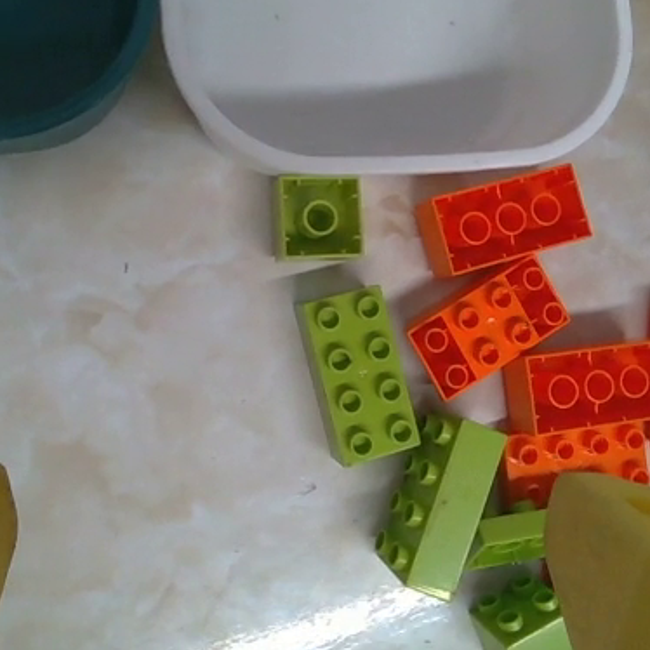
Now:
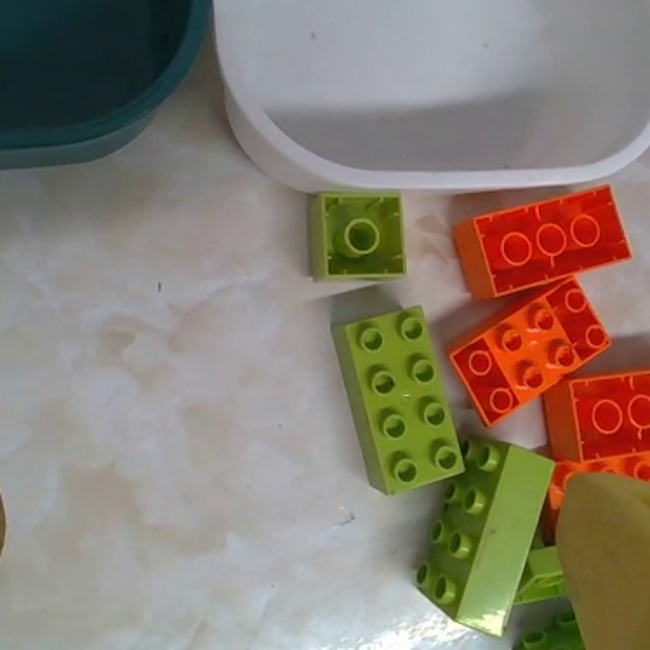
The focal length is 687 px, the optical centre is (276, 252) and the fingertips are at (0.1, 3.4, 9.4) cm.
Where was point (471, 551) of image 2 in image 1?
[423, 520]
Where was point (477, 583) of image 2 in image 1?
[427, 549]
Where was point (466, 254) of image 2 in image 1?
[427, 233]
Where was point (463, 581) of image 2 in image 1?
[415, 548]
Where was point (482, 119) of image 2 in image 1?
[446, 98]
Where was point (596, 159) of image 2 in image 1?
[553, 138]
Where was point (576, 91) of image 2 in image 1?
[540, 68]
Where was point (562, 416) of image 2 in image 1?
[520, 390]
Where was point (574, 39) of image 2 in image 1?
[539, 16]
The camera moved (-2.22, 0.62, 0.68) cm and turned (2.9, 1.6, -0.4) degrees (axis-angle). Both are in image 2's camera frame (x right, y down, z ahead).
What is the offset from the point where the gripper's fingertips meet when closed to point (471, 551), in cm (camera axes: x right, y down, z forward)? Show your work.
Match in image 1: (423, 520)
Lens distortion: small
With the camera's turn undone = (423, 520) rotated by (-2.9, -1.6, 0.4) degrees = (404, 560)
Disparity in x = 404 - 471 = -67 px
Pixels from centre = 404 - 276 = 128 px
Depth = (focal length * move right - pixels from centre * move ahead) / disparity = (687 * (-2.22) - 128 * 0.68) / (-67) = (-1525.14 - 87.04) / (-67) = -1612.18 / (-67) = 24.1 cm
Right of the camera = (x - centre x) * depth / focal length = (471 - 276) * 24.1 / 687 = 6.8 cm
Down from the camera = (y - centre y) * depth / focal length = (551 - 252) * 24.1 / 687 = 10.5 cm
From the fingertips = (right, down, depth) - fingertips = (6.8, 10.5, 24.1) - (0.1, 3.4, 9.4) = (6.7, 7.1, 14.7) cm
If I closed now, would that point be between the fingertips? no
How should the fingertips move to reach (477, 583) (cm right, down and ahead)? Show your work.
Match in image 1: (427, 549)
Lens distortion: small
With the camera's turn undone = (427, 549) rotated by (-2.9, -1.6, 0.4) degrees = (408, 590)
Disparity in x = 408 - 477 = -69 px
Pixels from centre = 408 - 276 = 132 px
Depth = (focal length * move right - pixels from centre * move ahead) / disparity = (687 * (-2.22) - 132 * 0.68) / (-69) = (-1525.14 - 89.76) / (-69) = -1614.9 / (-69) = 23.4 cm
Right of the camera = (x - centre x) * depth / focal length = (477 - 276) * 23.4 / 687 = 6.8 cm
Down from the camera = (y - centre y) * depth / focal length = (583 - 252) * 23.4 / 687 = 11.3 cm
From the fingertips = (right, down, depth) - fingertips = (6.8, 11.3, 23.4) - (0.1, 3.4, 9.4) = (6.7, 7.9, 14.0) cm
If I closed now, would that point be between the fingertips? no
